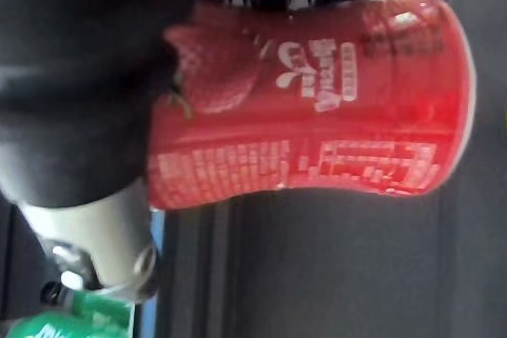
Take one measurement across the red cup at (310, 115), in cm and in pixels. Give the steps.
Physical size ≈ 5.0 cm
Opposite edges: (305, 11), (314, 187)
Apparent size = √((314 - 305)² + (187 - 11)²) = 176 px
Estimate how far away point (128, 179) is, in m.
0.07
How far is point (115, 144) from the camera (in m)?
0.06
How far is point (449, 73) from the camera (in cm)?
7.6
